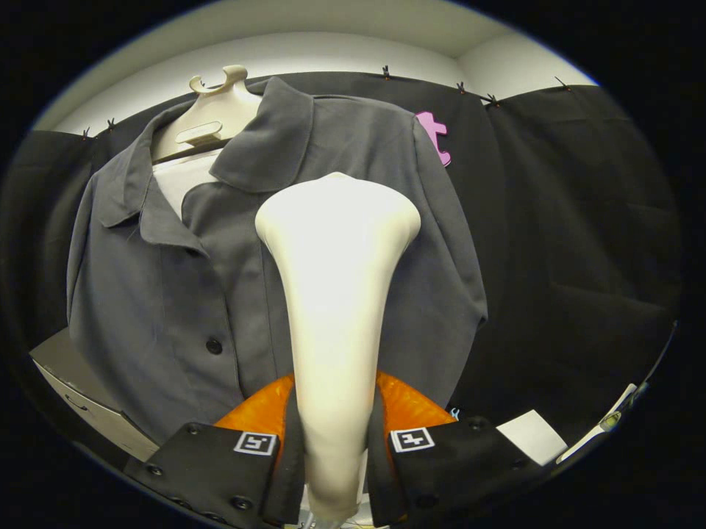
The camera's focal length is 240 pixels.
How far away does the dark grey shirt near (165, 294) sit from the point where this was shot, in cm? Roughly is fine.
About 14 centimeters
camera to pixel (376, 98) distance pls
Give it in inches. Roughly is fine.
About 28 inches
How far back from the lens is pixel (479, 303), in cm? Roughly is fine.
About 17 centimeters
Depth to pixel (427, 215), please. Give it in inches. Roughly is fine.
About 6 inches
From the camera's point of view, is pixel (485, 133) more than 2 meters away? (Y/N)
N
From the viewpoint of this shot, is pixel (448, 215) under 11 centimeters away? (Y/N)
N
